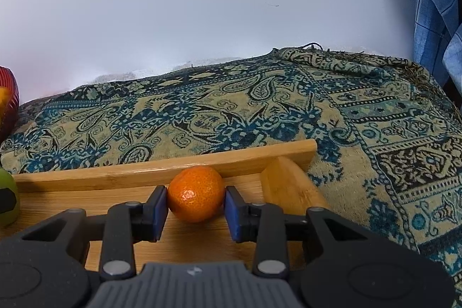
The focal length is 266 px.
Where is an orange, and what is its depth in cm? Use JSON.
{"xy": [195, 198], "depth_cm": 13.2}
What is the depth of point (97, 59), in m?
0.508
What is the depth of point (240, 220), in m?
0.100
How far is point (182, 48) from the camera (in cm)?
48.3
